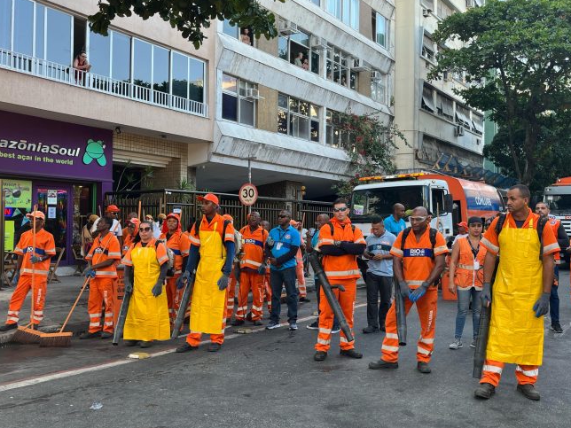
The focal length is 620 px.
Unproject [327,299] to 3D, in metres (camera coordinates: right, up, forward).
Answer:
(0.51, -1.03, 7.41)

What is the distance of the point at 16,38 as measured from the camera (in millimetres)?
14284

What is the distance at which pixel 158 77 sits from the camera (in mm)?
17996

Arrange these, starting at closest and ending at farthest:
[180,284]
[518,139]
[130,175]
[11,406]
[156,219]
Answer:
[11,406]
[180,284]
[156,219]
[130,175]
[518,139]

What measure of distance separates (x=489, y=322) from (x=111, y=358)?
14.6 feet

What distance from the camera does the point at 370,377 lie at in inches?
251

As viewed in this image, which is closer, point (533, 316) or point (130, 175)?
point (533, 316)

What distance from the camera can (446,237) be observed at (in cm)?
1502

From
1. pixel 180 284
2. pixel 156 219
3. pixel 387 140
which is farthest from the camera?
pixel 387 140

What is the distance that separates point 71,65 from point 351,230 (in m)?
10.8

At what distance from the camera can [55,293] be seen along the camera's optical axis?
523 inches

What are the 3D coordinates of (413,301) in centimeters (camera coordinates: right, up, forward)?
(139, -95, 664)

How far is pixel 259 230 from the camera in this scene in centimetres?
1042

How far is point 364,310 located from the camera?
11778 mm

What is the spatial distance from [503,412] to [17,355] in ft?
19.3

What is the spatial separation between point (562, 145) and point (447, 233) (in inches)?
931

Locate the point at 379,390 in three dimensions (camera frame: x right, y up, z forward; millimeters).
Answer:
(886, -1669, 5836)

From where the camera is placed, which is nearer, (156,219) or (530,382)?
(530,382)

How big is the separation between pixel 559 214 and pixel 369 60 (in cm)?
1209

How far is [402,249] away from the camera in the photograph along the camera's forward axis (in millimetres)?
7012

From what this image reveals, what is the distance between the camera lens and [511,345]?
18.8ft

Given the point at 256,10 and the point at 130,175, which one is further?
the point at 130,175

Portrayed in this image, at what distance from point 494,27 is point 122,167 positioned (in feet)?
64.0
